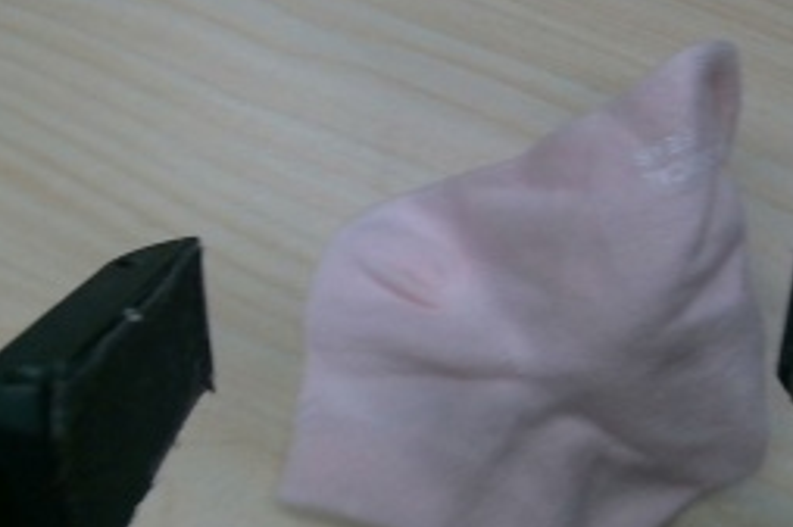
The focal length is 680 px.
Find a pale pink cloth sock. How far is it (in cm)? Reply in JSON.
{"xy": [532, 394], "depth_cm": 13.5}
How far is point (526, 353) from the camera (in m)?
0.136
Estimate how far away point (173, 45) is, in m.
0.186
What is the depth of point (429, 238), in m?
0.148
